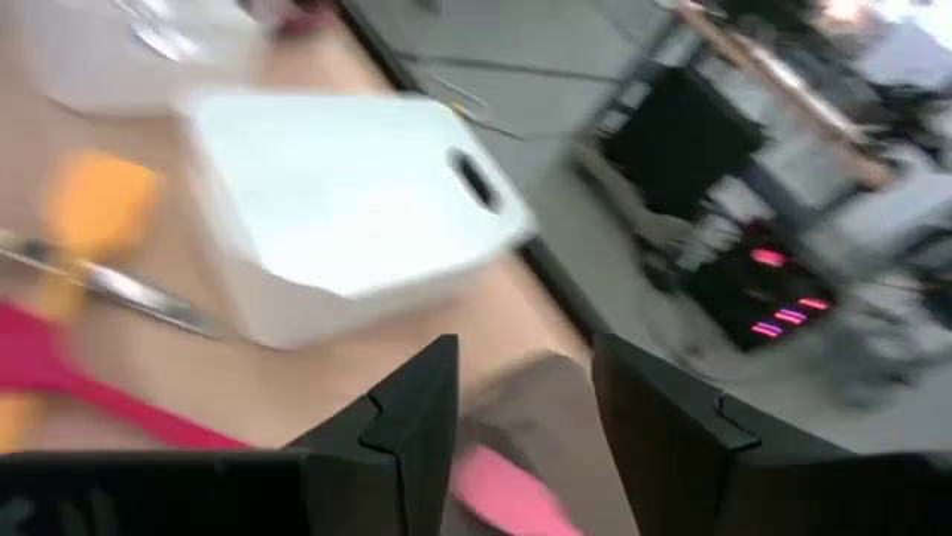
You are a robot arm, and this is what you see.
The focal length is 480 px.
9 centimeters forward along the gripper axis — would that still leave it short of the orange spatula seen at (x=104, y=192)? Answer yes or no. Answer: Yes.
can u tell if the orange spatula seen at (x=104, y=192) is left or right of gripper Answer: Left.
